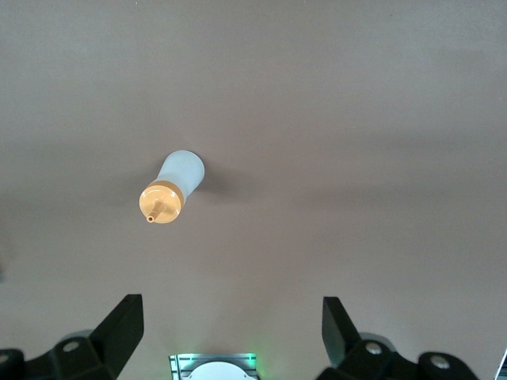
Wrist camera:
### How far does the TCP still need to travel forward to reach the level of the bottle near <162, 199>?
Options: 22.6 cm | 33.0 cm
22.6 cm

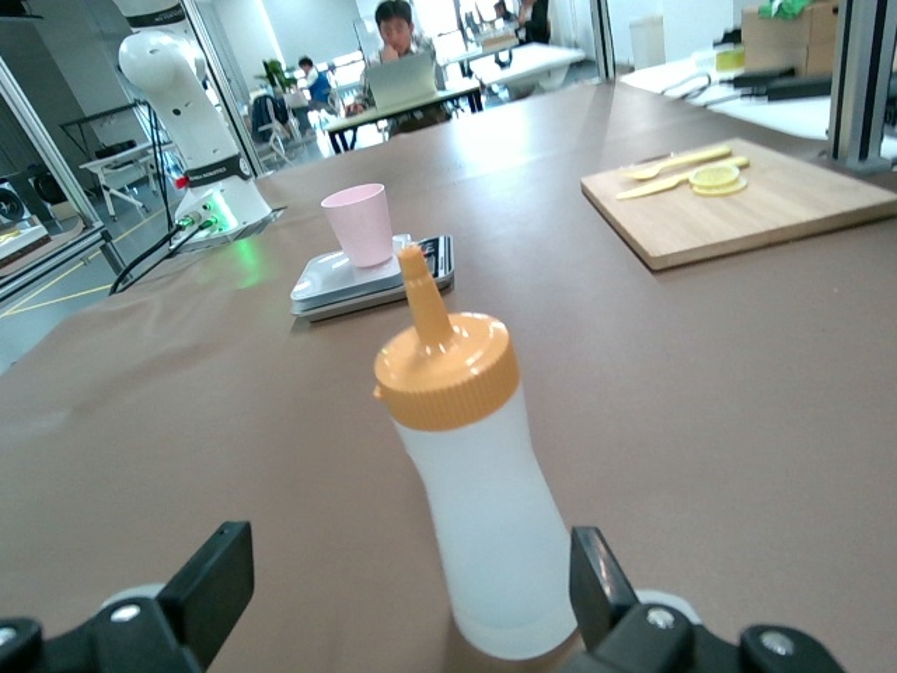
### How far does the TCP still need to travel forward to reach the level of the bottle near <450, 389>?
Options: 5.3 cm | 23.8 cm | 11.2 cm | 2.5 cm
2.5 cm

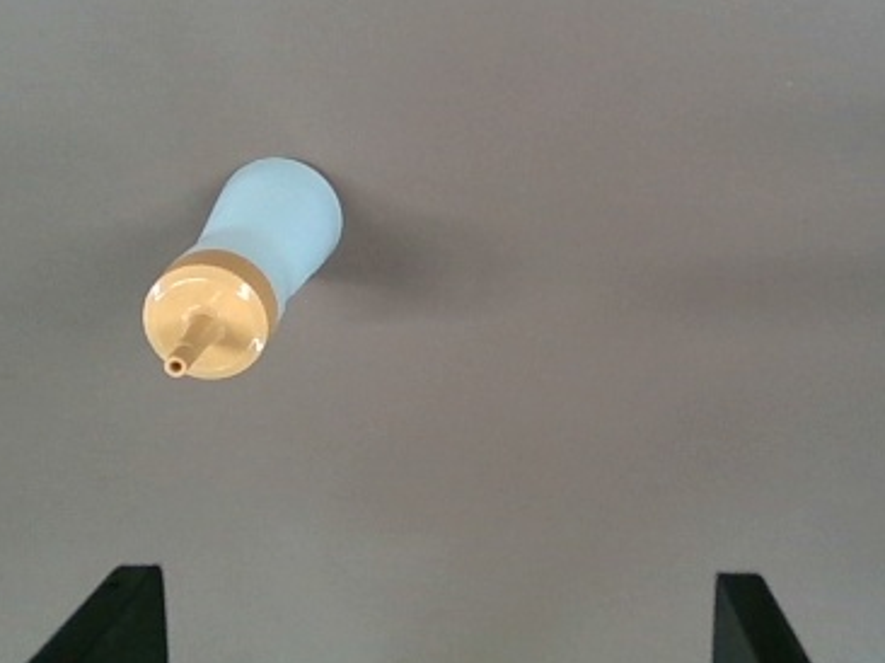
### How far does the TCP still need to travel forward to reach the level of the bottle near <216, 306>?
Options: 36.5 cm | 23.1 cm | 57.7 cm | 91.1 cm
23.1 cm

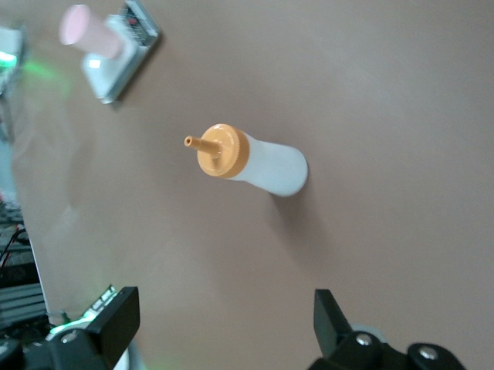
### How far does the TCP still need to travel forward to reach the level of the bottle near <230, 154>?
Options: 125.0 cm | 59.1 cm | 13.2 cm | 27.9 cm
13.2 cm

